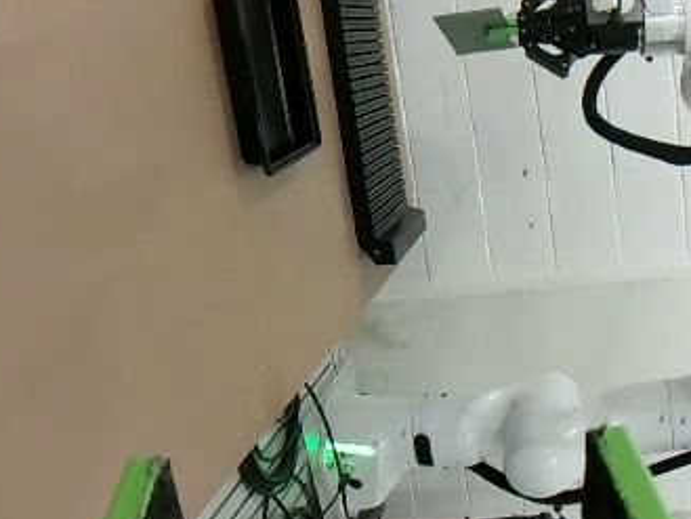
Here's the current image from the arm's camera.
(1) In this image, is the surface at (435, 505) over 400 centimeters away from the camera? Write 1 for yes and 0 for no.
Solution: 0
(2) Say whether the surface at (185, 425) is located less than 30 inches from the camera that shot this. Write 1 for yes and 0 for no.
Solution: 1
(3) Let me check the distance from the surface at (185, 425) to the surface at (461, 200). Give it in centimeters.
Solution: Straight line: 167.4 centimeters.
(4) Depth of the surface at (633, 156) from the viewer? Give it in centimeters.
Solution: 197.4 centimeters or so.
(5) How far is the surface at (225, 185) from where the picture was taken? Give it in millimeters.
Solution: About 663 millimeters.
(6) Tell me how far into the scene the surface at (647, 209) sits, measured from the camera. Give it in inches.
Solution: About 78.5 inches from the camera.
